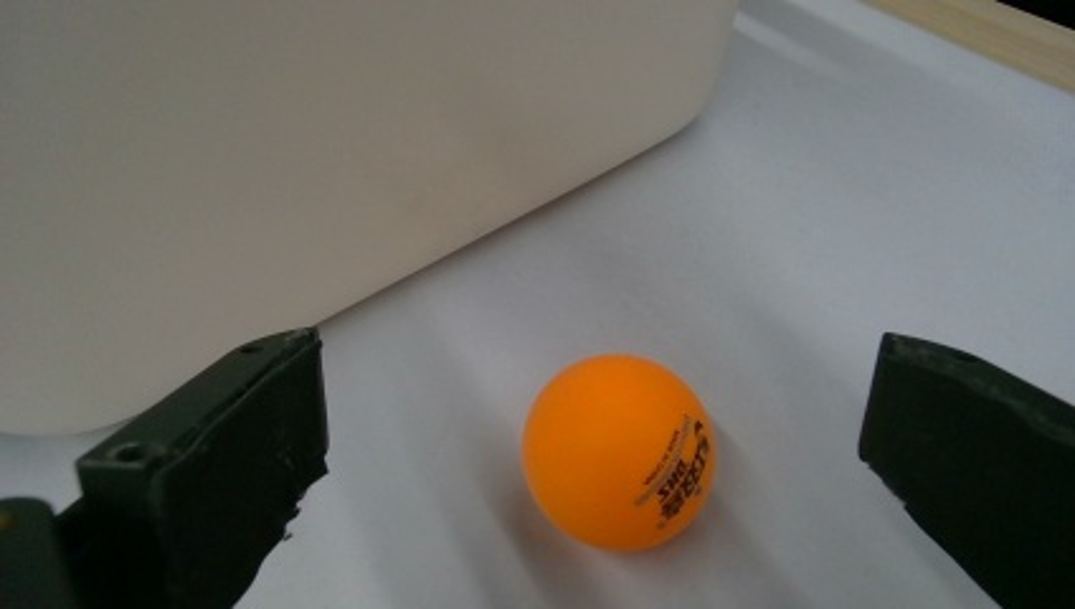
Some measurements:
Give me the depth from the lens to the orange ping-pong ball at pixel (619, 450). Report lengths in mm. about 101 mm
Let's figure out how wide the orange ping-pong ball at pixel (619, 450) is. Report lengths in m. about 0.038 m
